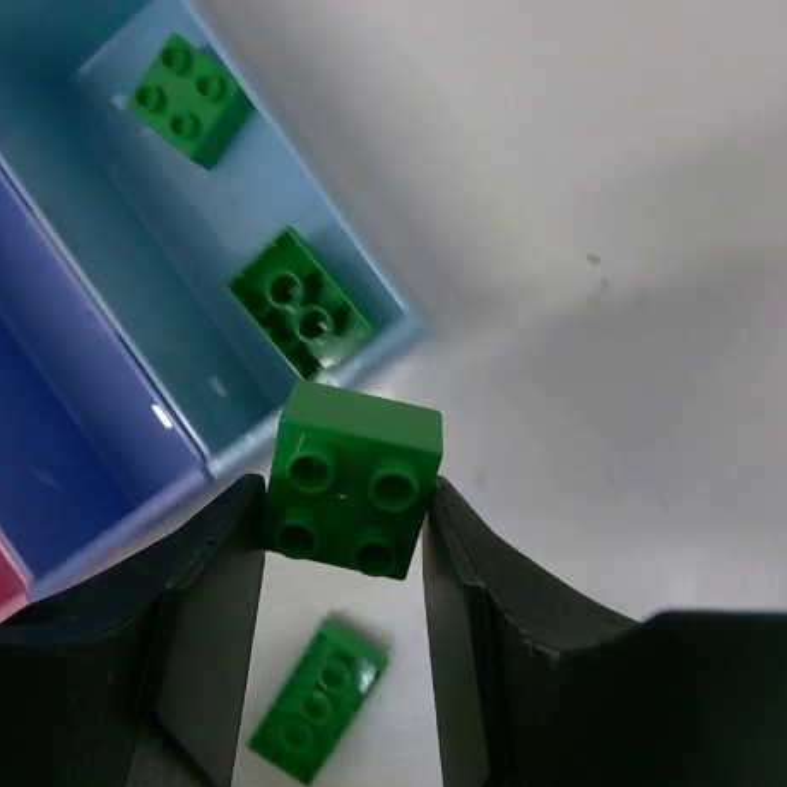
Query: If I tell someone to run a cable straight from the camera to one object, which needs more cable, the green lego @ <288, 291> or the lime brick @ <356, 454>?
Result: the green lego
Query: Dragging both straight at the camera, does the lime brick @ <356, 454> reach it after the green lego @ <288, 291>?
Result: no
